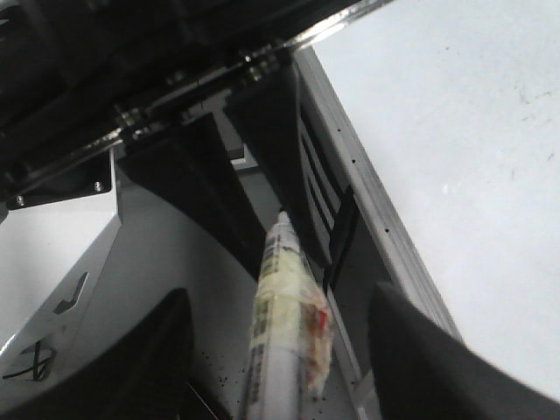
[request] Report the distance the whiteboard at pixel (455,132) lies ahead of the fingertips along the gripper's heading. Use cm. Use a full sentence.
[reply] Projected onto the approach axis, the distance from the fingertips to the whiteboard at pixel (455,132) comes to 18.1 cm.
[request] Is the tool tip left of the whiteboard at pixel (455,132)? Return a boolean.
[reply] True
